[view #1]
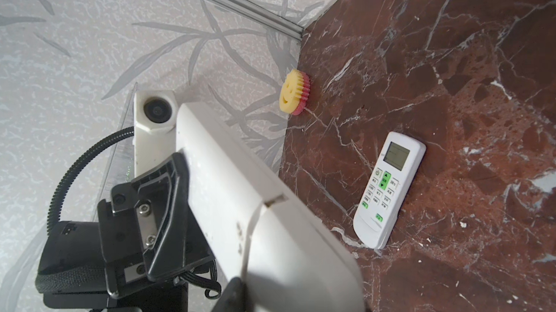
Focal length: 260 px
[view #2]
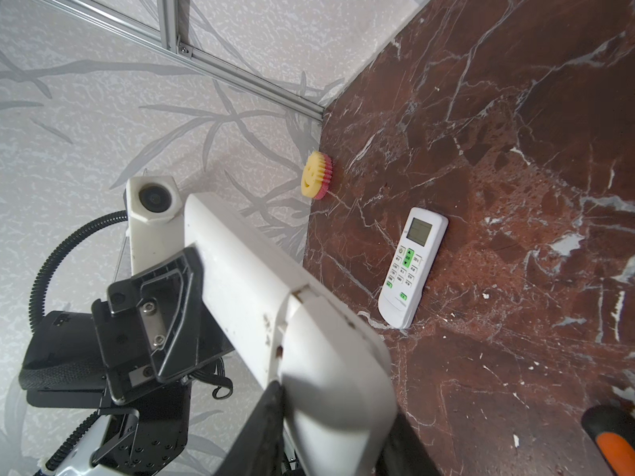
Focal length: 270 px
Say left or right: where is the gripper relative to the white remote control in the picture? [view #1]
Left
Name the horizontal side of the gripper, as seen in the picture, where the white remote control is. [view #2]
Right
